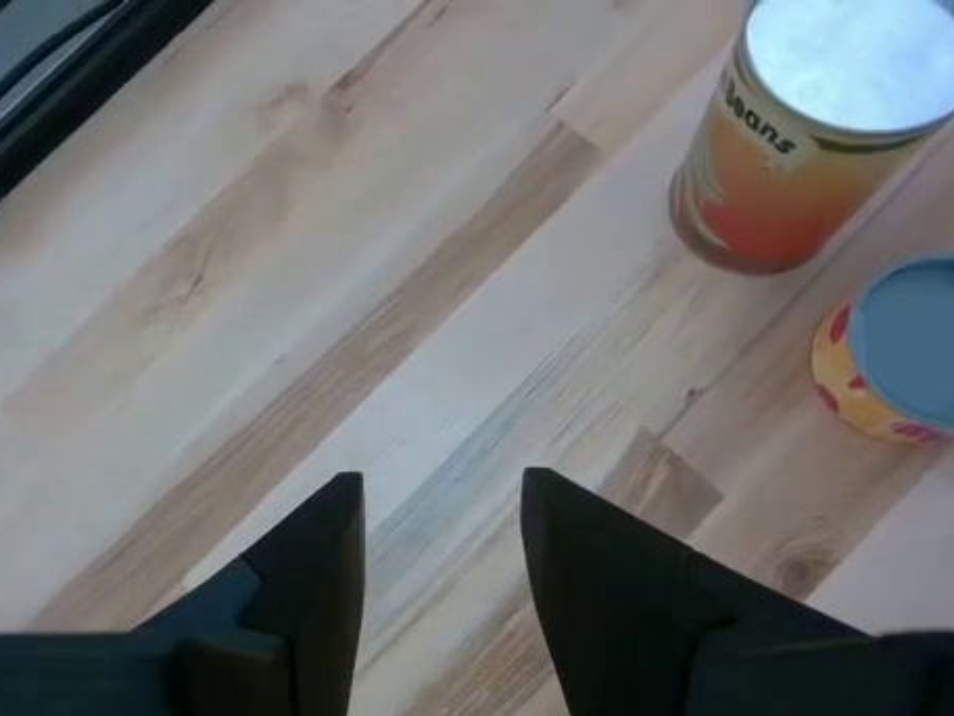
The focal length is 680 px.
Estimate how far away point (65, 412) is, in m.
0.325
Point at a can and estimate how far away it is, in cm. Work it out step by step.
Position in the image: (925, 347)
Opposite edges: (924, 259), (924, 441)
Apparent size = 441 - 259 = 182 px
True size ≈ 6.6 cm
Distance from the camera = focal length · true size / apparent size = 680 · 6.6 / 182 = 24.7 cm
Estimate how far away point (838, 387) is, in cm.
25.1
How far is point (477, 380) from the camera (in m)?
0.292
